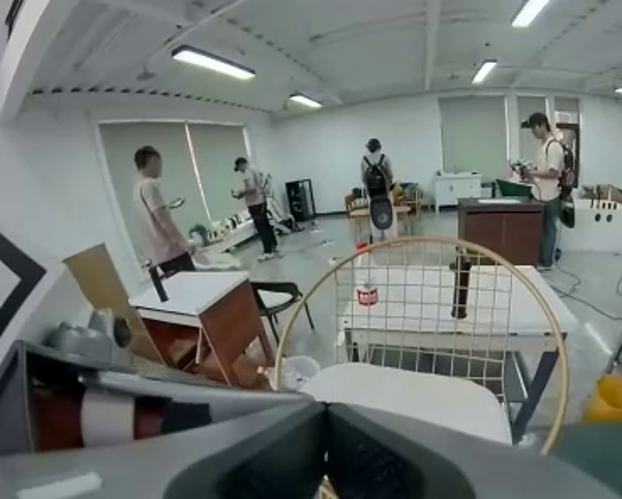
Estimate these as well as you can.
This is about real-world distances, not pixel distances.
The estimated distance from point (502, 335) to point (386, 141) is 5.71 metres.
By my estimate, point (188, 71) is 3.01 metres from the camera.
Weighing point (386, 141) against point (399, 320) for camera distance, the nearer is point (399, 320).
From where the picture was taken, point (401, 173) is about 5.56 metres away.
